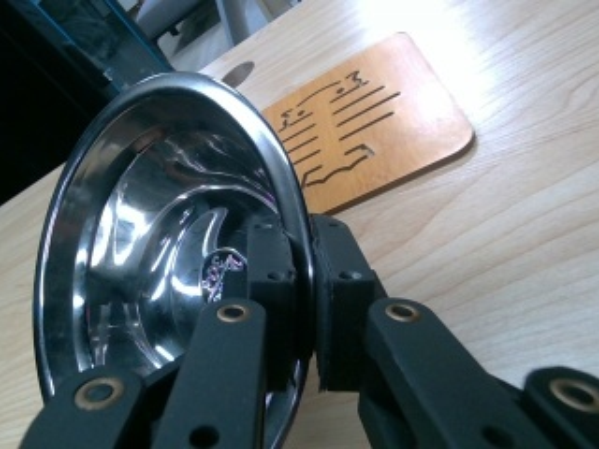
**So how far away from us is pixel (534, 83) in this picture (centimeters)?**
20.2 centimeters.

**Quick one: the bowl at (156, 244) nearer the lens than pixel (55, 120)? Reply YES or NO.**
YES.

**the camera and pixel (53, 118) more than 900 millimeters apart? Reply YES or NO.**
YES.

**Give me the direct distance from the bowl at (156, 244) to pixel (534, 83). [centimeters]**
19.3 centimeters.

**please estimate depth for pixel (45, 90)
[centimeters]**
125.0 centimeters.

